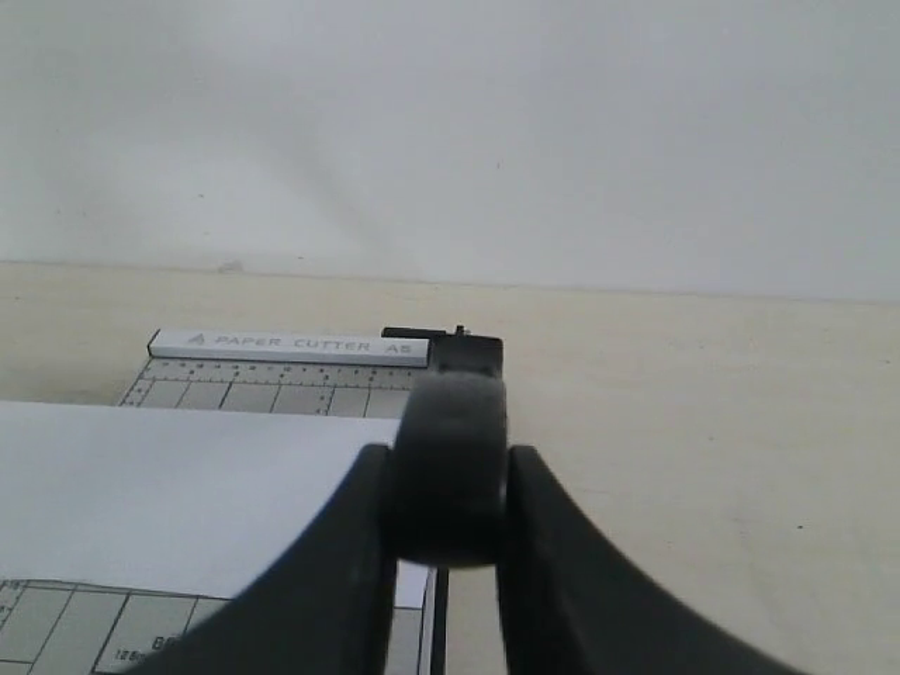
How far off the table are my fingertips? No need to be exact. 196mm
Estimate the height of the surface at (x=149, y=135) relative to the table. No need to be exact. 116mm
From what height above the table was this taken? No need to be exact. 289mm
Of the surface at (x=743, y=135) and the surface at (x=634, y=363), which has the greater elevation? the surface at (x=743, y=135)
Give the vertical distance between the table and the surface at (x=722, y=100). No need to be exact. 156mm
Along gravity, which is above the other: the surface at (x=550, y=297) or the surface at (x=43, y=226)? the surface at (x=43, y=226)
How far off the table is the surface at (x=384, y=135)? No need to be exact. 124mm
